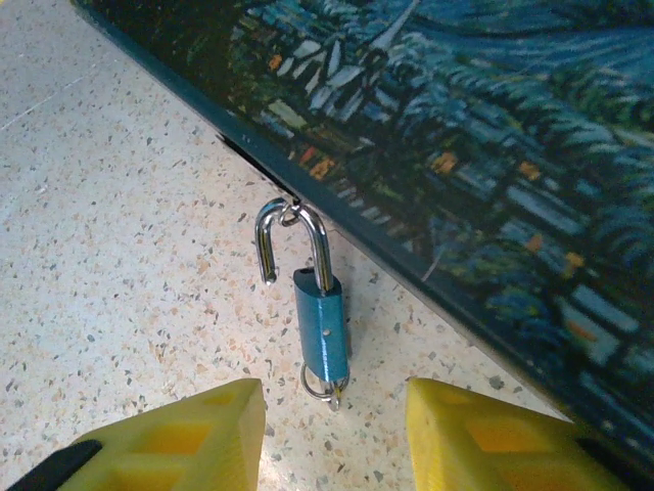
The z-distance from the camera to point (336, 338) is 11.1 cm.
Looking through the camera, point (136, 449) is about 6.4 cm away.
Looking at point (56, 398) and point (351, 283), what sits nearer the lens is point (351, 283).
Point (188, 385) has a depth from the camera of 14.2 cm.
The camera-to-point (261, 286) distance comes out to 14.4 cm.
